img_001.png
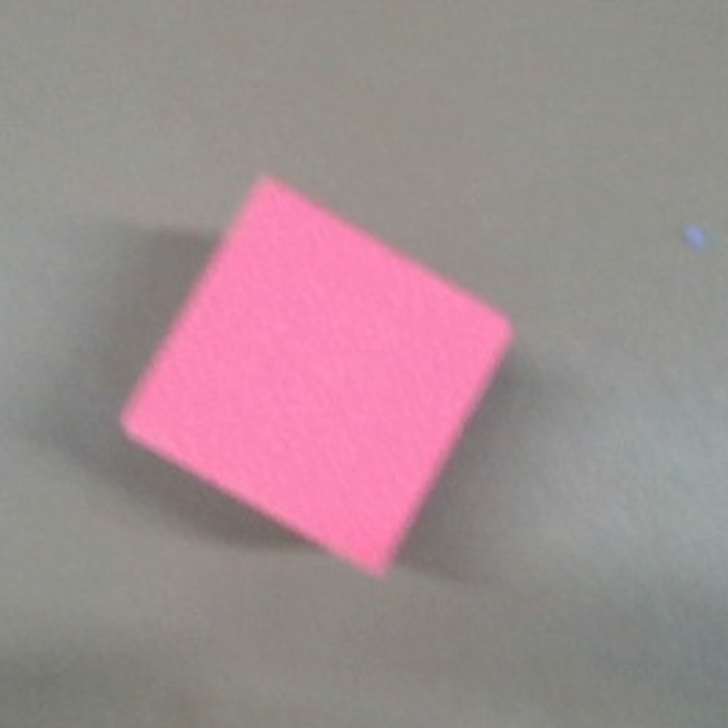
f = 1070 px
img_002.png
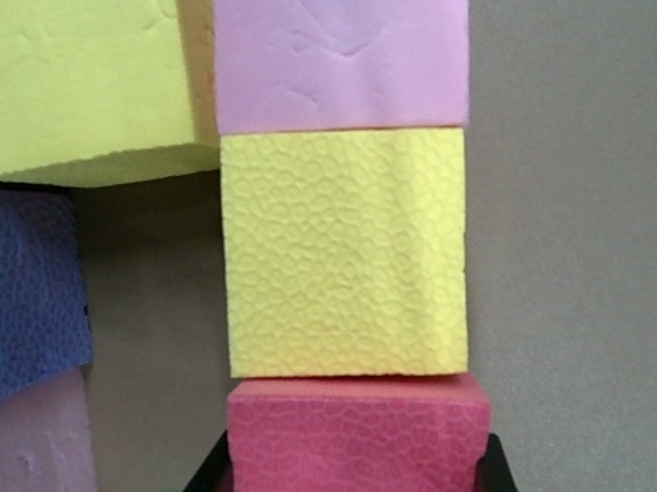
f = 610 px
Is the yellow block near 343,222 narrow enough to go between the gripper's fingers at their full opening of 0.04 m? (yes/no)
no
